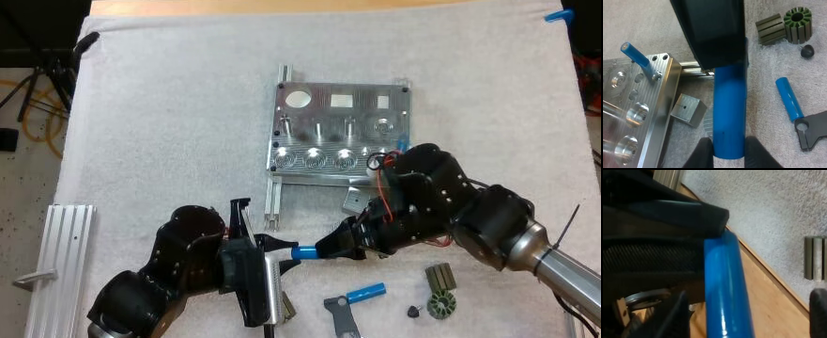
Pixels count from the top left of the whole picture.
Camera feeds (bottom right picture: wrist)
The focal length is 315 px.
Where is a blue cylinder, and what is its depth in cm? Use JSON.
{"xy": [725, 292], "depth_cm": 12.8}
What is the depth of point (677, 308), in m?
0.100
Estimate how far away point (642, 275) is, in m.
0.163
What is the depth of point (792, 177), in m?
0.364
